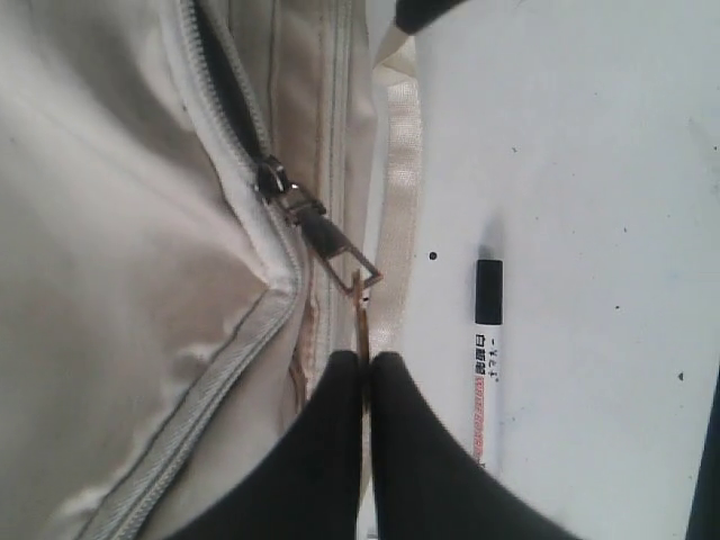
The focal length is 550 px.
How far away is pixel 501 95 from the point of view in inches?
11.79

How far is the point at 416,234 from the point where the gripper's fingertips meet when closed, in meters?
0.175

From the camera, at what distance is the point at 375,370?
0.104 metres

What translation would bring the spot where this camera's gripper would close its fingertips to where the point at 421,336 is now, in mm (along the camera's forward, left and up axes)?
(168, -31, -16)

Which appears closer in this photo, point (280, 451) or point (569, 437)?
point (280, 451)

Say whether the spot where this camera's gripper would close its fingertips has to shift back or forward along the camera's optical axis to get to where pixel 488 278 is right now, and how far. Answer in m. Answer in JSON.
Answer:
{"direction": "forward", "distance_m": 0.166}

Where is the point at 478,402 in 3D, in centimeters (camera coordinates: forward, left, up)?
(28.4, -6.1, -8.0)

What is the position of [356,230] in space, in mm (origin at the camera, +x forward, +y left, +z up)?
(273, 1, 8)

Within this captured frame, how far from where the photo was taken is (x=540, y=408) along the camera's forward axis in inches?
11.79

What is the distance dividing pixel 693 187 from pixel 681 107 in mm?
46

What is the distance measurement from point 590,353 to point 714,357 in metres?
0.078

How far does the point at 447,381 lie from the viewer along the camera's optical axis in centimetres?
29.0

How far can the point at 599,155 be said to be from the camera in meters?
0.309

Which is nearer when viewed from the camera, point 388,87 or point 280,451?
point 280,451

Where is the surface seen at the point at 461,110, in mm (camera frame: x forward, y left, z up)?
(295, -55, 71)

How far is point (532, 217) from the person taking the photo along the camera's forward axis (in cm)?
30.1

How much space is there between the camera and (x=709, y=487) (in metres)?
0.318

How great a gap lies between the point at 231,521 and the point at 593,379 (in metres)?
0.286

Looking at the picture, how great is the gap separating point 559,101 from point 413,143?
0.290ft

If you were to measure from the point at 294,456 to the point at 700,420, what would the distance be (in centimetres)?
32.2

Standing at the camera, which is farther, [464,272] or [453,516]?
[464,272]

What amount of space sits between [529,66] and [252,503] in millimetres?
289

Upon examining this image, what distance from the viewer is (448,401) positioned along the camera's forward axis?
29.0cm

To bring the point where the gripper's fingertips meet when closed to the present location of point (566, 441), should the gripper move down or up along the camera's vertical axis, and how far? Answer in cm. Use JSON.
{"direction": "down", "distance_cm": 7.4}

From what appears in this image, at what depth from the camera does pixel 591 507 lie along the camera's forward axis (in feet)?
0.998
